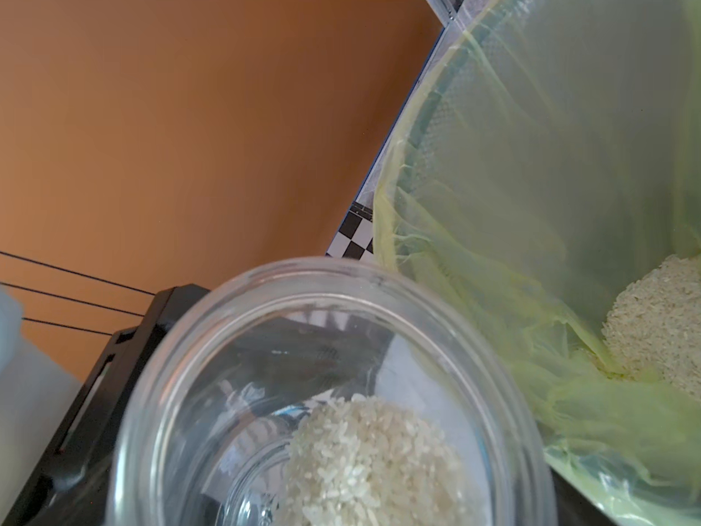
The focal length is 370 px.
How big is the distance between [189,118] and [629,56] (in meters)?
0.460

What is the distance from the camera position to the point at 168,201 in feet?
1.647

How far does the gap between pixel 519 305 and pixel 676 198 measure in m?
0.128

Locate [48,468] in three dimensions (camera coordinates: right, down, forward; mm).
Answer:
(-85, 54, 99)

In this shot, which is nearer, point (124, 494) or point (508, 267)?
point (124, 494)

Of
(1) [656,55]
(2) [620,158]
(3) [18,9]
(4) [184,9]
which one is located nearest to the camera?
(1) [656,55]

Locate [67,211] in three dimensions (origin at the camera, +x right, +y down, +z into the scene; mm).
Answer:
(-353, -60, 436)

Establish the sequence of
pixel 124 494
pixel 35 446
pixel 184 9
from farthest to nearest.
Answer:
pixel 184 9, pixel 35 446, pixel 124 494

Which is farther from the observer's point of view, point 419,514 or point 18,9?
point 18,9

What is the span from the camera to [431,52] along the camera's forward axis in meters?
0.666

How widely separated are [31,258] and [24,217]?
49 millimetres

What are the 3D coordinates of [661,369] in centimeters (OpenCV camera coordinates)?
(23.7, 7.6, 30.7)

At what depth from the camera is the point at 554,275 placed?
297 mm

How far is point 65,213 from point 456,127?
1.532 feet

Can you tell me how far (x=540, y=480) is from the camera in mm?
75

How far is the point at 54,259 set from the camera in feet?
1.463

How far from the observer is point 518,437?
0.250ft

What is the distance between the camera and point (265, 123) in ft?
1.788

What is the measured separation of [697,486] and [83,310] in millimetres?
599

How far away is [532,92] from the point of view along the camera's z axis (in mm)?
232

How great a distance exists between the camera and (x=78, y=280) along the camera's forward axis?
471mm

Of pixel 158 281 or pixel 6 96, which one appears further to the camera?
pixel 158 281

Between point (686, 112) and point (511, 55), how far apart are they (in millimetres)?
108
